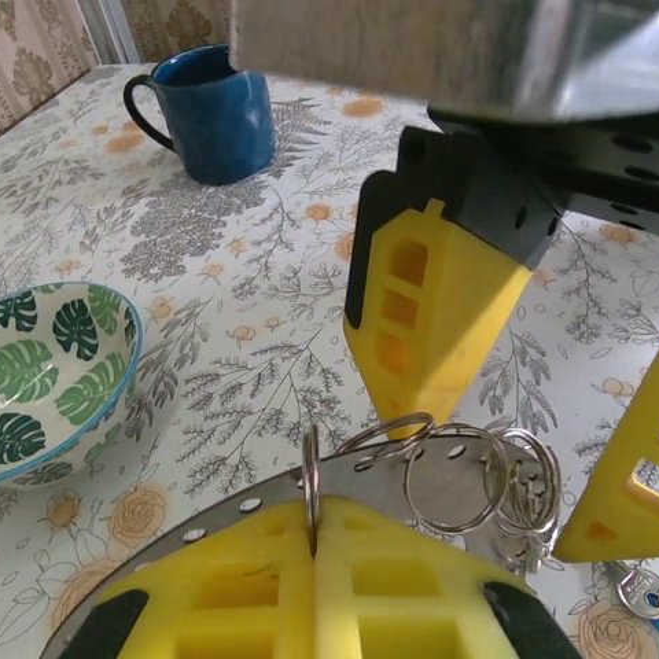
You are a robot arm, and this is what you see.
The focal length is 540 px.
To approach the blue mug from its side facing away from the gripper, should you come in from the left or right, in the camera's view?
left

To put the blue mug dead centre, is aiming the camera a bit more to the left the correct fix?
yes

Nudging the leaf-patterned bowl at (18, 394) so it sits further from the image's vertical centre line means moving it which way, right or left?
left

